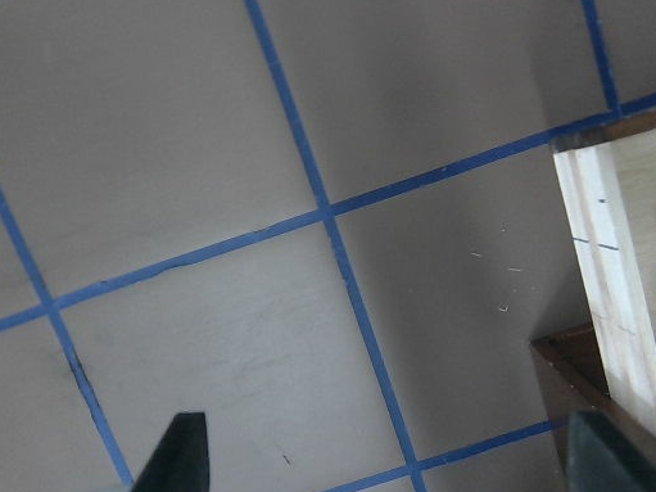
Q1. please estimate depth for the point at x=633, y=447
Answer in m. No need to be exact.
A1. Looks like 0.12m.

Q2. How much is the distance from the point at x=27, y=228 to the point at x=628, y=77 (m)? No need to be exact.
A2. roughly 0.50m

Q3. Depth ordering question: the point at x=655, y=378 in front of the point at x=27, y=228 relative to the camera? (yes/no)
A3. yes

Q4. Estimate the distance between the camera and the point at x=429, y=292. Answer in m. No need to be exact.
A4. That's 0.49m.

Q5. Estimate the distance between the camera and the point at x=121, y=82. Answer in m. No need to be exact.
A5. 0.48m.

